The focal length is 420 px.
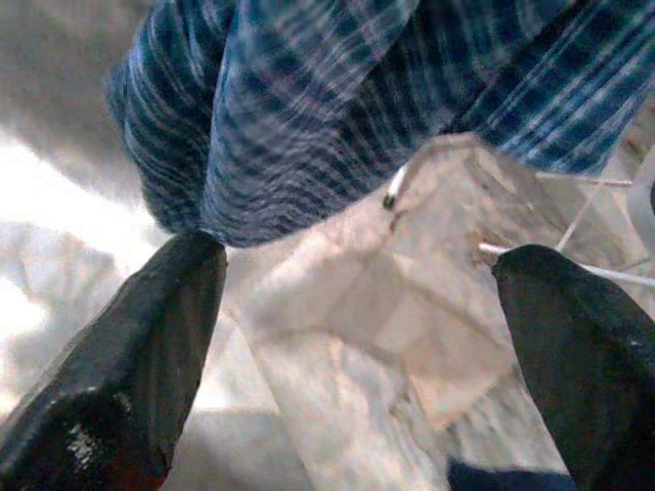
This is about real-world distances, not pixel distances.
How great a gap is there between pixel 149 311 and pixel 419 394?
0.989 m

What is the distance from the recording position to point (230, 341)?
0.800m

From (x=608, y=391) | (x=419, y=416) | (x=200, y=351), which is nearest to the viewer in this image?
(x=608, y=391)

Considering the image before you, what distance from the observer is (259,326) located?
830 mm

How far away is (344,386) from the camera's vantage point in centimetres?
88.5

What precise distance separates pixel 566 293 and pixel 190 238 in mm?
73

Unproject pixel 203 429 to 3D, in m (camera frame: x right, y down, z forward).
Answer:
(-0.224, 0.338, 0.754)

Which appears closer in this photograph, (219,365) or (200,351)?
(200,351)

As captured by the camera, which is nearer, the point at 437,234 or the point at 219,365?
the point at 219,365

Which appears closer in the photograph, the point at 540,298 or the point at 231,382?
the point at 540,298

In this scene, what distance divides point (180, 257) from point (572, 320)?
7.2 cm

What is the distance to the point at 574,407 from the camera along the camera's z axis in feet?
0.235

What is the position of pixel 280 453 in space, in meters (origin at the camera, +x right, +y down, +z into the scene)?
(-0.088, 0.409, 0.805)

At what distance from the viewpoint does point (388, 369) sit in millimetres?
938

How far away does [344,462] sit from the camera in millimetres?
854

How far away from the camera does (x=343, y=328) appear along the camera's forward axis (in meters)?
0.908

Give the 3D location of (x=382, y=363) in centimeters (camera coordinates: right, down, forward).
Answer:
(12.7, 27.1, 93.3)

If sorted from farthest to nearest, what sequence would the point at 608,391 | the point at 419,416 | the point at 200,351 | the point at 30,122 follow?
the point at 419,416 → the point at 30,122 → the point at 200,351 → the point at 608,391

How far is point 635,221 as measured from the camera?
0.863m

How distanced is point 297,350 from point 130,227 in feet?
1.322

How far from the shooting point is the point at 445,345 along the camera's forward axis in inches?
40.20

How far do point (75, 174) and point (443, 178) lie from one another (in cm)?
87.3
